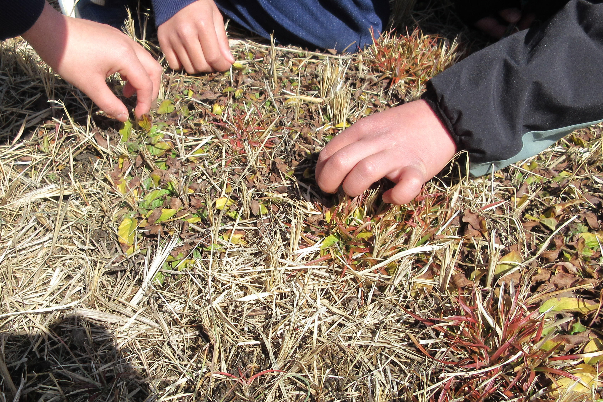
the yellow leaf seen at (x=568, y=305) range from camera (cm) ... 39.7
